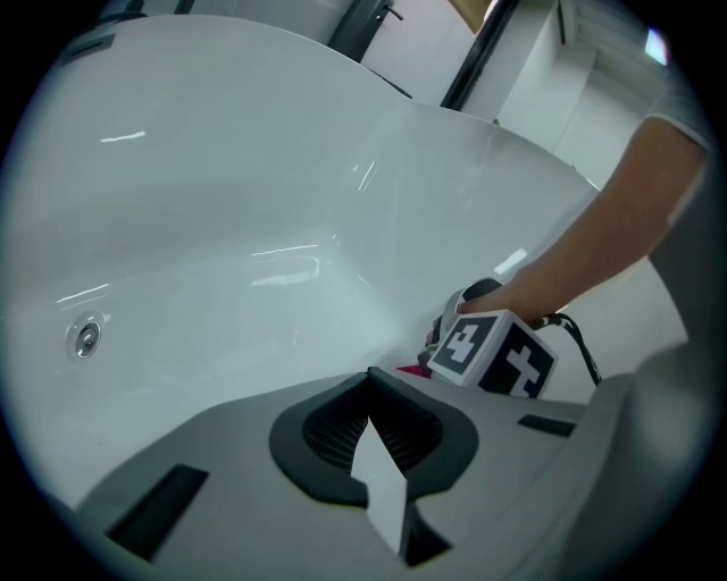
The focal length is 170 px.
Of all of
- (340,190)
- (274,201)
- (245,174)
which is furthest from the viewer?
(340,190)

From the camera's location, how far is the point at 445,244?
0.299 m

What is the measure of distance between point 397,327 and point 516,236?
0.275 m

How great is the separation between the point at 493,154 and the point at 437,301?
0.990ft

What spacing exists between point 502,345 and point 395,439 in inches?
3.11

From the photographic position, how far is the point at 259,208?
0.276 meters

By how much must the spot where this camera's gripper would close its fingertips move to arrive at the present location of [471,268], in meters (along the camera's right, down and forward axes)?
(0.184, -0.092, 0.165)

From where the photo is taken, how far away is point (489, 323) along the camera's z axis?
90 mm

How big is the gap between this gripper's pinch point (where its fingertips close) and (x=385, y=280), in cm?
26.5

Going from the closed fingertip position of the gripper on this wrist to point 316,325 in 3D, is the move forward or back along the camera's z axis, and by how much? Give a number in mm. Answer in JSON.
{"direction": "forward", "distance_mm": 187}

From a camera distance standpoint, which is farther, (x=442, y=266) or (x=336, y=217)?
(x=336, y=217)

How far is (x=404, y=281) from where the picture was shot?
0.345 metres

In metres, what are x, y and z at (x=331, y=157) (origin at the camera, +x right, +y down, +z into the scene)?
(-0.068, -0.272, 0.295)

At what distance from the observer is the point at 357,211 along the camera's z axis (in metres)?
0.381

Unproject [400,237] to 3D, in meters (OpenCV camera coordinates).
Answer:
(0.076, -0.110, 0.347)

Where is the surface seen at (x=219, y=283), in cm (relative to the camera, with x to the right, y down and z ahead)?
(-25.8, -1.2, 25.3)

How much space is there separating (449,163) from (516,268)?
0.772ft

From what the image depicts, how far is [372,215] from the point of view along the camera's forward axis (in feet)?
1.211

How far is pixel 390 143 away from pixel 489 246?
0.315 metres

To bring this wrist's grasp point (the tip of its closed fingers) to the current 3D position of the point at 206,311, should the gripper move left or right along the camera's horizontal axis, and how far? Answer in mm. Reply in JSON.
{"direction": "left", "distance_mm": 264}

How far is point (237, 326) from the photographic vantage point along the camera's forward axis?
23.8 centimetres

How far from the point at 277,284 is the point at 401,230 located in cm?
27.1

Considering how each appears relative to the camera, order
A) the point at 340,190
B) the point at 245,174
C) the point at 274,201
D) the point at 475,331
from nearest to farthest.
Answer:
the point at 475,331
the point at 245,174
the point at 274,201
the point at 340,190

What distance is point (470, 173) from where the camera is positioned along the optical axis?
25.3 cm

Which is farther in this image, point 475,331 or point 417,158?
point 417,158

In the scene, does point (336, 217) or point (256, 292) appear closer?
point (256, 292)

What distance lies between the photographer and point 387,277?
361 millimetres
